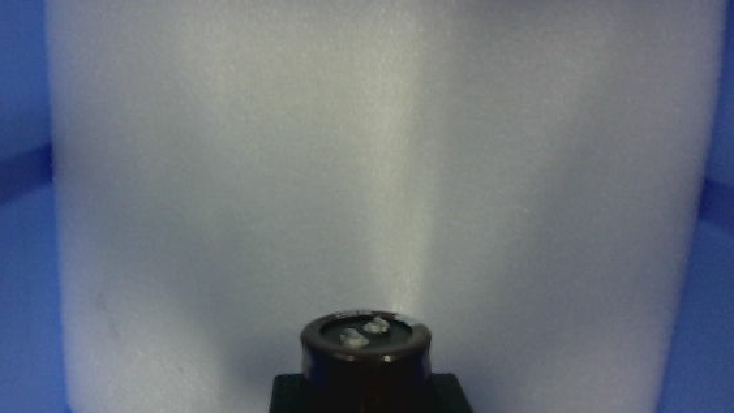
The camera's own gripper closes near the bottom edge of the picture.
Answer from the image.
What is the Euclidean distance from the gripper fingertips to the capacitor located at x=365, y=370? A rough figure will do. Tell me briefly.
I estimate 4cm.

